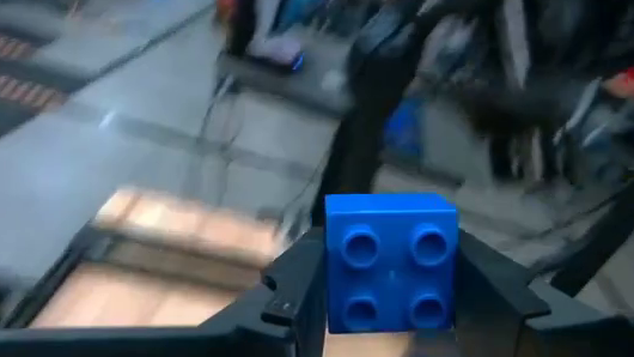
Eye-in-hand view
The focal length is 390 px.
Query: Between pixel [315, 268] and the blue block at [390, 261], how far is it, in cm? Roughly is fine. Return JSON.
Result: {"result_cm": 2}
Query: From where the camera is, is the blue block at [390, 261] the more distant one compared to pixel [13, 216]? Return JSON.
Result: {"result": false}
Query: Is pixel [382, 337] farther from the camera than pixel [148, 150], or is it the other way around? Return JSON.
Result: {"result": "pixel [148, 150]"}
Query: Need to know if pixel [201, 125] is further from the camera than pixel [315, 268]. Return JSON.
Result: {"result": true}
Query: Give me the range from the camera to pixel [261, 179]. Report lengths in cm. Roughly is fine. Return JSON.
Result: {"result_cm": 232}
